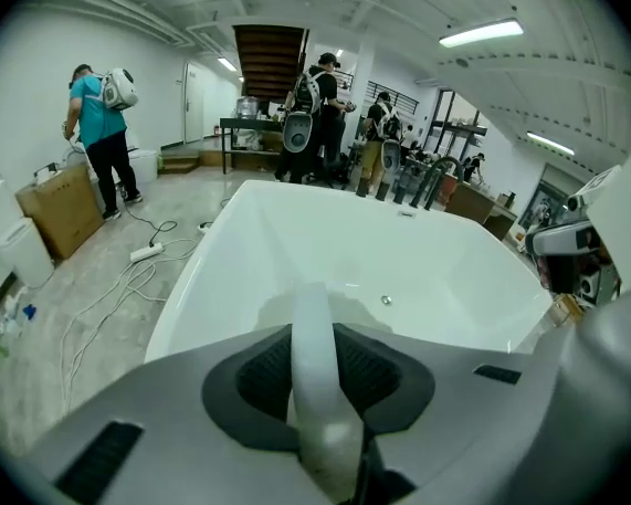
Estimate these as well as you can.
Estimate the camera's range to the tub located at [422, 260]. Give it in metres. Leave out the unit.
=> 0.89
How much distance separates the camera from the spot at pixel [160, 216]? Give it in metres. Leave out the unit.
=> 1.19
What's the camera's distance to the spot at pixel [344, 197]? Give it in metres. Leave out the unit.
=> 0.66
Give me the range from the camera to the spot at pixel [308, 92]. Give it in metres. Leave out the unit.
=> 1.31
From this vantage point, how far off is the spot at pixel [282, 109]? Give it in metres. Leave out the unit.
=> 2.72
